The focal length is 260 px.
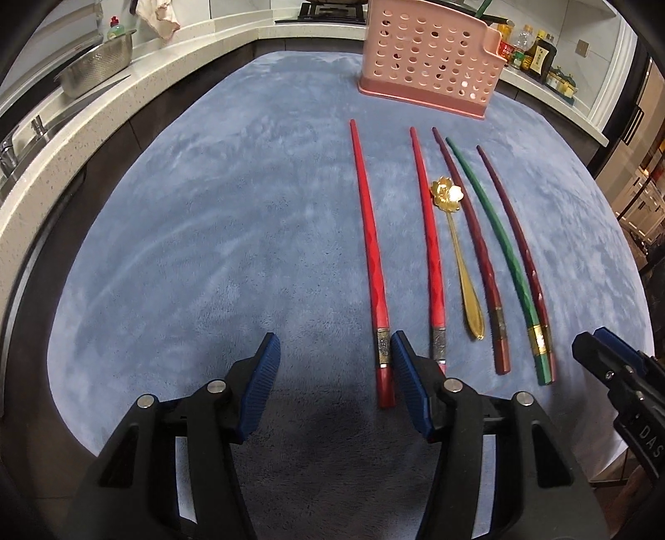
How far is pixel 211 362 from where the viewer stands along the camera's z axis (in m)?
0.11

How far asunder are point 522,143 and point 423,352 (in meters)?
0.34

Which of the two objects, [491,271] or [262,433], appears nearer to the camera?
[262,433]

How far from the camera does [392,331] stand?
126 mm

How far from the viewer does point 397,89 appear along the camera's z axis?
25.3cm

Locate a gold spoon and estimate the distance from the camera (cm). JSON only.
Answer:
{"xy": [457, 257], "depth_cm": 15.1}

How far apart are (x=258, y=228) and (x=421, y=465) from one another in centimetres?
16.2

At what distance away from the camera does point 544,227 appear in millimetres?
175

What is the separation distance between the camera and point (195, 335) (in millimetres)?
118

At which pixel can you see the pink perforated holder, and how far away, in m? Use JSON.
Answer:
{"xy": [428, 62], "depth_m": 0.213}

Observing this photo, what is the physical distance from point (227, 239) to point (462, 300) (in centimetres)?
14.6

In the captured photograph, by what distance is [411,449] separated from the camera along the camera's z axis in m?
0.10

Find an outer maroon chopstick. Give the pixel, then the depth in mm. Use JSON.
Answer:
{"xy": [522, 244], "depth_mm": 158}

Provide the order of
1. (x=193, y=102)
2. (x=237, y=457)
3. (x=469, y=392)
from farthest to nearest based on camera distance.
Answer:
1. (x=193, y=102)
2. (x=237, y=457)
3. (x=469, y=392)

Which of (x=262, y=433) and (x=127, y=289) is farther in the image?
(x=127, y=289)

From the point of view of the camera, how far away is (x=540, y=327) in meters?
0.12

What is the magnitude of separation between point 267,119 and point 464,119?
245 mm

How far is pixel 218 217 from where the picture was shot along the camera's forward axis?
15.6 centimetres

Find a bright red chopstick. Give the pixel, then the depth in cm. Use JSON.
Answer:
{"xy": [368, 236], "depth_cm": 15.1}

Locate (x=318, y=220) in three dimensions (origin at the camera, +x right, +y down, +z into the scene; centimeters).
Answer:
(-0.9, -3.1, 15.8)

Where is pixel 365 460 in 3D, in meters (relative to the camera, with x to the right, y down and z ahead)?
(0.015, 0.088, 0.094)
